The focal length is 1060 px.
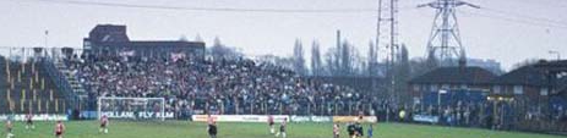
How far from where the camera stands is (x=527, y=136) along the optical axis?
7218 centimetres

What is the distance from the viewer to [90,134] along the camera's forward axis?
63277 millimetres

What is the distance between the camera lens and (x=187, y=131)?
68.9 meters

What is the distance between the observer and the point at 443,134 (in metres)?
71.3

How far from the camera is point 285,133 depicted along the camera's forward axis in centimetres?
6666

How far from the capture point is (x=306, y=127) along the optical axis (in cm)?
7915

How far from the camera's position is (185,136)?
2484 inches

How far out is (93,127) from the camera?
72.3 metres

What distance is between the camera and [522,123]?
8028cm
